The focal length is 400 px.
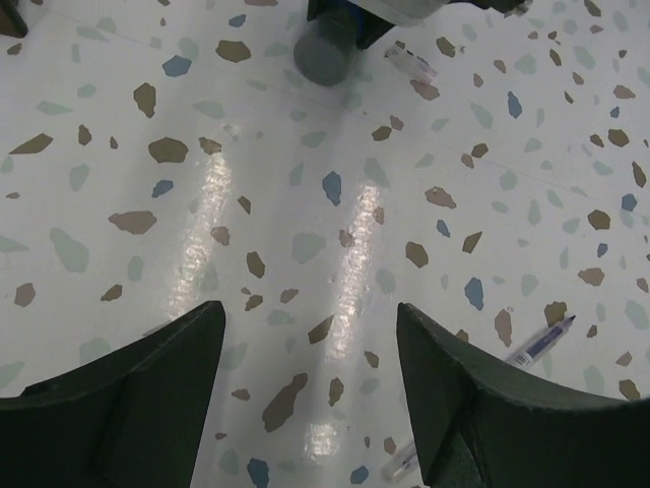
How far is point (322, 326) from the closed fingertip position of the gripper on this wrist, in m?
0.059

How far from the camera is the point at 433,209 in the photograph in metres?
0.236

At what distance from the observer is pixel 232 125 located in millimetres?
215

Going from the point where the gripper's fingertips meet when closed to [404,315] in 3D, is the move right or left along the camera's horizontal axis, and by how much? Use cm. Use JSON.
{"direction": "right", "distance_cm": 3.3}

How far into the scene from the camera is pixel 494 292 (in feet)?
0.770

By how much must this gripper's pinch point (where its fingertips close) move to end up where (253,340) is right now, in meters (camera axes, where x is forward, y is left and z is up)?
(0.047, 0.030, -0.021)

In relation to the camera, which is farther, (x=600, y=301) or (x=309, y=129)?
(x=600, y=301)

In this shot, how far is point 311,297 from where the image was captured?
207 millimetres

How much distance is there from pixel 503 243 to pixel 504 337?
0.056 metres

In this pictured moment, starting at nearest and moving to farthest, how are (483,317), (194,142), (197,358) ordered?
1. (197,358)
2. (194,142)
3. (483,317)

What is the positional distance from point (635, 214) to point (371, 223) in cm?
19.9

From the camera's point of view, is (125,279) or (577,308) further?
(577,308)

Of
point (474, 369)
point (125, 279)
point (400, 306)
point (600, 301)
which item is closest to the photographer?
point (474, 369)

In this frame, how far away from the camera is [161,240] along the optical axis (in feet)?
0.636

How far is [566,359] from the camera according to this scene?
0.780 ft

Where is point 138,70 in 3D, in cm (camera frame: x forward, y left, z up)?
(20.8, 10.2, 9.4)

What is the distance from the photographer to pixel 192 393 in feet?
0.373

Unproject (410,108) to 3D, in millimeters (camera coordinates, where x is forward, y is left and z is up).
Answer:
(247, -50, 87)

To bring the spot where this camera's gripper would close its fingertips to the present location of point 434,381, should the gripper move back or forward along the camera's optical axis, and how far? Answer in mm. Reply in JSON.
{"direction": "back", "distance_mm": 50}

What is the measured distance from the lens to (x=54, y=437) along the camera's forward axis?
0.056m

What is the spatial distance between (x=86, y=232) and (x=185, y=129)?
71 mm

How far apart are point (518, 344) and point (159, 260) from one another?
0.204 meters

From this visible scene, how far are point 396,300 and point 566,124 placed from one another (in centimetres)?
18.4

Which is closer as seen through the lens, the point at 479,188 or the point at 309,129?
the point at 309,129

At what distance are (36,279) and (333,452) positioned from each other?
0.528 ft

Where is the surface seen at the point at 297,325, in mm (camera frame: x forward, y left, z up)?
(202, 18, -40)

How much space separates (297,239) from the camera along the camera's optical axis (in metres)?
0.211
